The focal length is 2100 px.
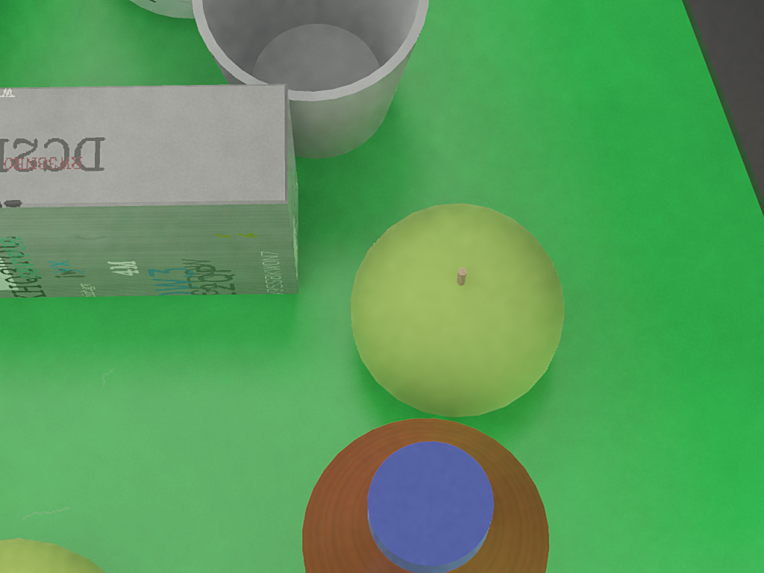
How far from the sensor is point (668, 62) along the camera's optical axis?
0.705m

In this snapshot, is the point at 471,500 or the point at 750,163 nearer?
the point at 471,500

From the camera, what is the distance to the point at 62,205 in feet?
1.951

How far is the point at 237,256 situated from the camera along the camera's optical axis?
64.1 centimetres

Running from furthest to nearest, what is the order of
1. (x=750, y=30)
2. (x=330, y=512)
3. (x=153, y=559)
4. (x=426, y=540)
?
(x=750, y=30) > (x=153, y=559) > (x=330, y=512) > (x=426, y=540)

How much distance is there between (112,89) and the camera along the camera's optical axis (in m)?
0.604

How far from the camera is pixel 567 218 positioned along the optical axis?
689mm

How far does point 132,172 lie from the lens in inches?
23.51

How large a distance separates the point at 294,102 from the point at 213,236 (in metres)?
0.046

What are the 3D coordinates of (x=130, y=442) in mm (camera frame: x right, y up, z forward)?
(-80, -50, 667)

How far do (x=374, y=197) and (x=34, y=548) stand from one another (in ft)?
0.553

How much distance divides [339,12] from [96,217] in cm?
13.4

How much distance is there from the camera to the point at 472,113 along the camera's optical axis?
0.700m

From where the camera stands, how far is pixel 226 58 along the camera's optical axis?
24.47 inches

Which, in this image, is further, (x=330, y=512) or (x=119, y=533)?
(x=119, y=533)

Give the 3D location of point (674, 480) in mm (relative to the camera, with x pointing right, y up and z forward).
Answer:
(92, -61, 664)

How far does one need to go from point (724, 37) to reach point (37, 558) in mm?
286
